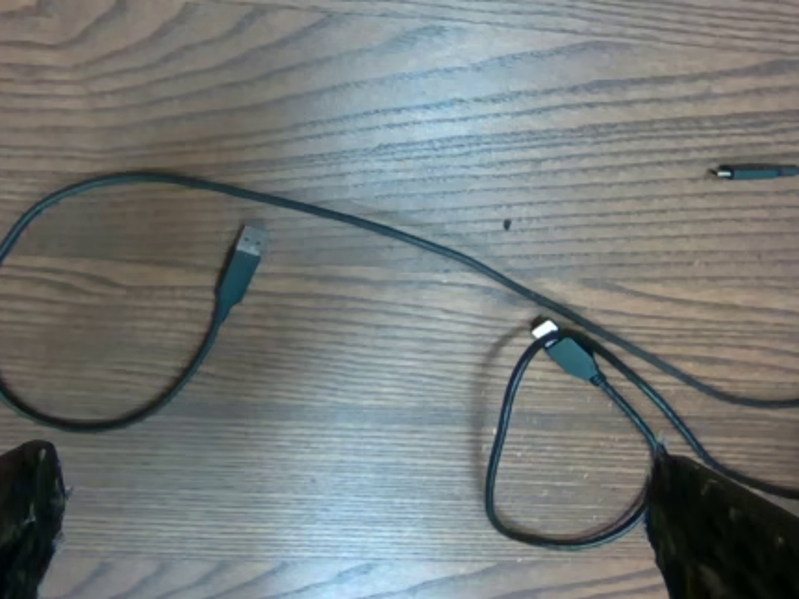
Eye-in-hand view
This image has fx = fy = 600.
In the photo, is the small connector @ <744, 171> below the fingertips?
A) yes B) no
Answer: B)
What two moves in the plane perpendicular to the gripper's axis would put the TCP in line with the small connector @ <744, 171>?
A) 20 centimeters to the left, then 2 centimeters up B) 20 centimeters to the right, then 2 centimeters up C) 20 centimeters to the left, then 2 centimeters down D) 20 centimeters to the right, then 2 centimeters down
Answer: D)
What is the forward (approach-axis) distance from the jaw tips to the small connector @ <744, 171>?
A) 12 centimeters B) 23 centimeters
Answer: B)
